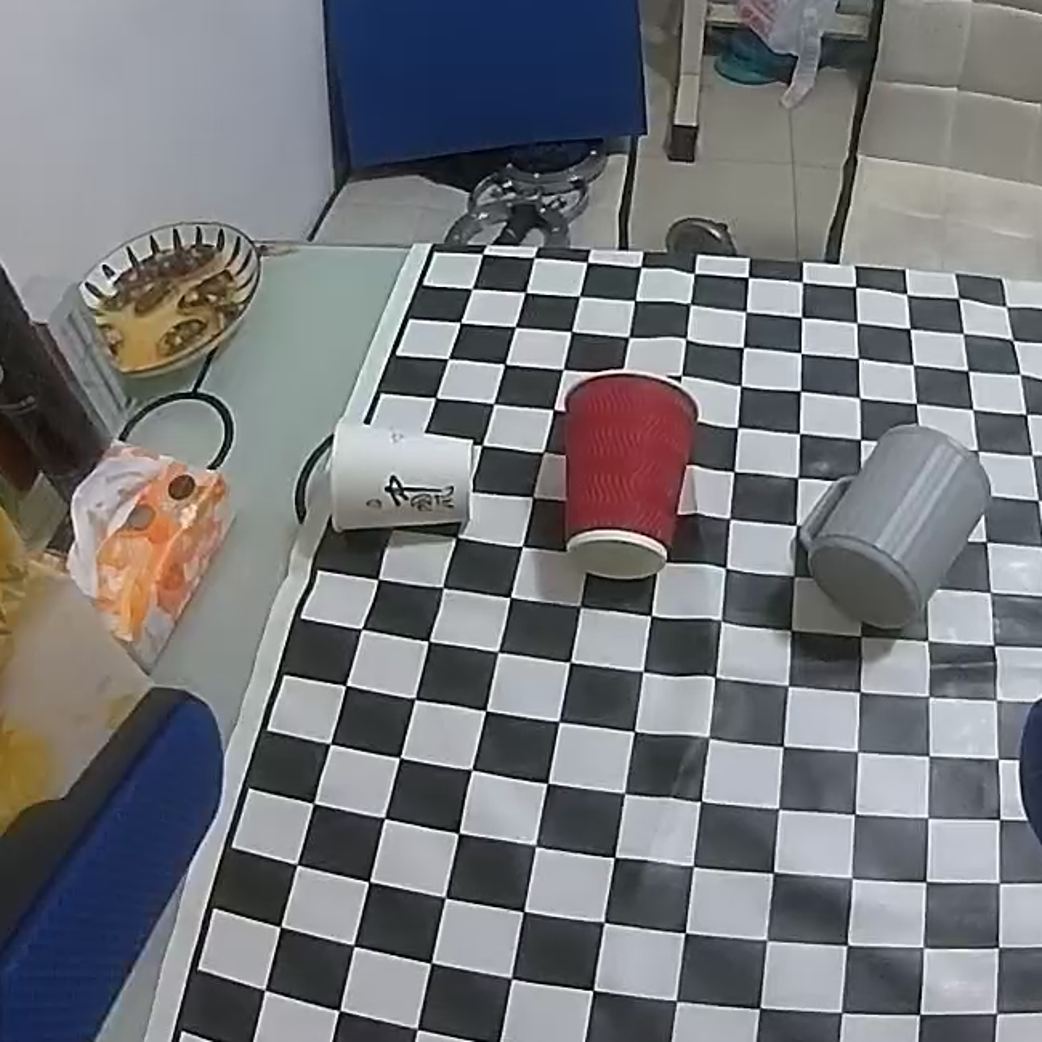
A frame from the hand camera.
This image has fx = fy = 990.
(1) check: width of the red cup at pixel [630, 428] < 100 millimeters?
Solution: yes
(2) Camera-to-grey cup at pixel [890, 531] range? A rough figure will do.
Solution: 555 millimeters
(3) Not the length, the width: how wide is the grey cup at pixel [890, 531]? A rough figure will do.
Solution: 87 millimeters
(4) I'd like to know which is nearer the camera: the red cup at pixel [630, 428] or the food bowl.
Solution: the red cup
(5) Give me the depth of the checkered cloth. A rough figure will do.
Solution: 494 millimeters
(6) What is the maximum extent of the grey cup at pixel [890, 531]? A rough figure will do.
Solution: 123 millimeters
(7) Figure out the length of the red cup at pixel [630, 428]. A rough figure will do.
Solution: 127 millimeters
